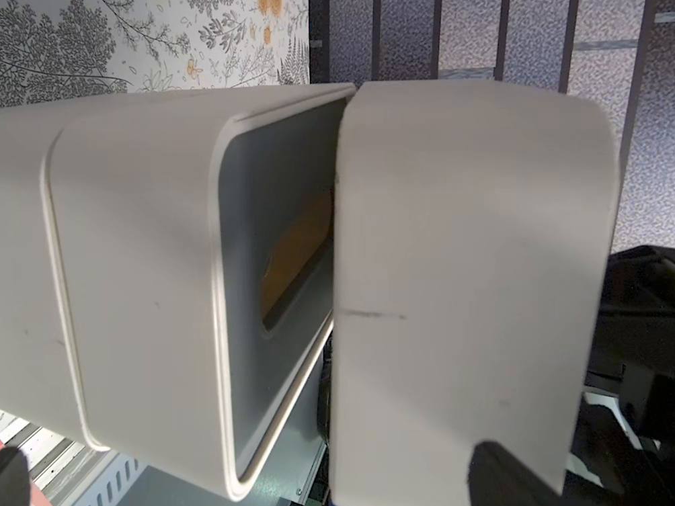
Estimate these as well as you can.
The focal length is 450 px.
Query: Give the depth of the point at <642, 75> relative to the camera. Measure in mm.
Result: 695 millimetres, roughly.
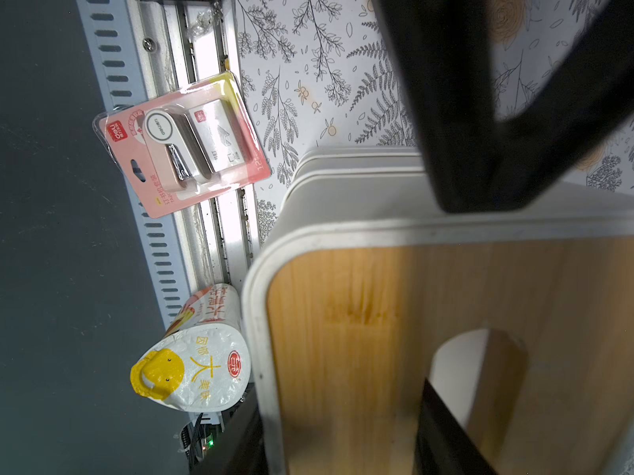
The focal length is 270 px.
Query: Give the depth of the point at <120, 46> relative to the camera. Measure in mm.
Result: 257 millimetres, roughly.
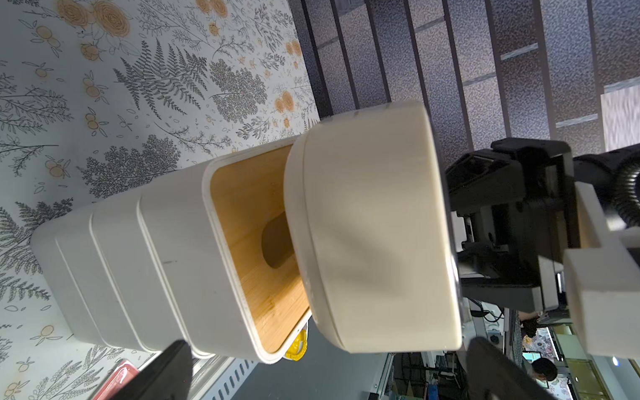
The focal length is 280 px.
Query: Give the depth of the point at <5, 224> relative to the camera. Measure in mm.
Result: 252 millimetres, roughly.
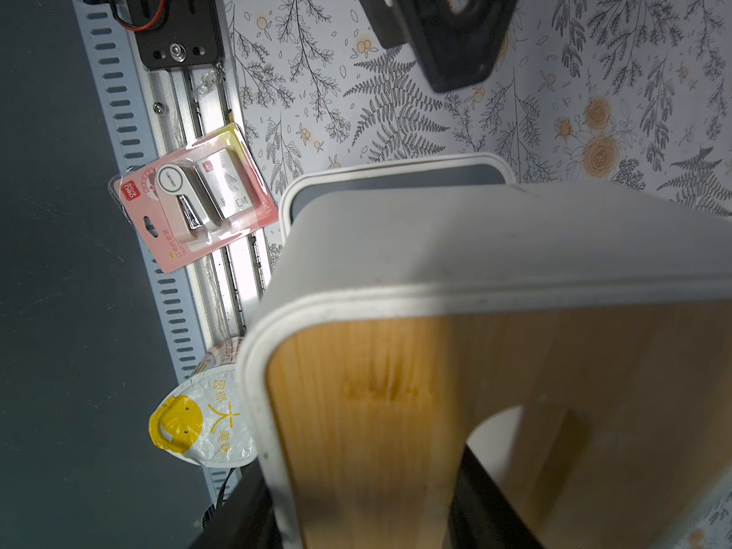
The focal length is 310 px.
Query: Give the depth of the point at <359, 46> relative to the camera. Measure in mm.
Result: 302 millimetres, roughly.
